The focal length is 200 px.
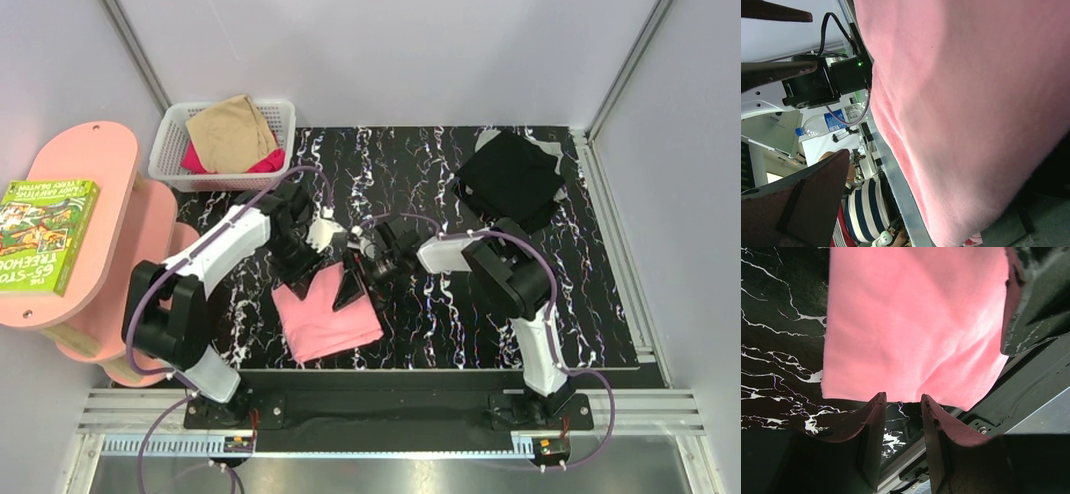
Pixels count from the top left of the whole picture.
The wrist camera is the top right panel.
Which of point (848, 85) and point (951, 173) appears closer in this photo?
point (951, 173)

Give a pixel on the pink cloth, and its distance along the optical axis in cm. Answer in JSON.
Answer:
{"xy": [972, 113], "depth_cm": 8.4}

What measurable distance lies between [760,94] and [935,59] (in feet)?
1.06

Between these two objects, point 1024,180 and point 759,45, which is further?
point 759,45

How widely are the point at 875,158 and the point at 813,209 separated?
2.475 feet

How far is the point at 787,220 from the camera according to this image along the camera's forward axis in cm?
7.3

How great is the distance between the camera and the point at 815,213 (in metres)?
0.10

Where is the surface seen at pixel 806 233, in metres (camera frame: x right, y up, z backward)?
(-0.044, -0.047, -0.087)

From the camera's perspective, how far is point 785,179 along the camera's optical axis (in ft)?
0.29

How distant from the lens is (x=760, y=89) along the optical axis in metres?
0.31

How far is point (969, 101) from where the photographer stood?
8.4 cm

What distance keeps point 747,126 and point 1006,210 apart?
855mm

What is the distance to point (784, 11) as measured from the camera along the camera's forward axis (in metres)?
0.12

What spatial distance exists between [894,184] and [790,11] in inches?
21.42

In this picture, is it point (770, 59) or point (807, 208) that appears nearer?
point (807, 208)

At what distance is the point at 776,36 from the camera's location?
600 mm

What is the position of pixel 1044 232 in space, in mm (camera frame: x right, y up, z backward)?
(44, -34, -64)

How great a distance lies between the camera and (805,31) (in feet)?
2.05
